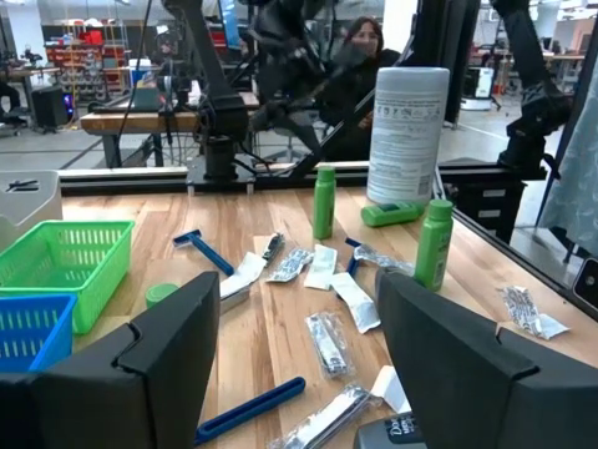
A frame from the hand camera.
At what distance from the camera does pixel (298, 95) appear (mm)?
Answer:
533 mm
At what distance from the camera does pixel (118, 20) appear (mm)?
Answer:
4078 mm
At what distance from the camera does pixel (4, 372) appear (mm)?
Answer:
309 mm
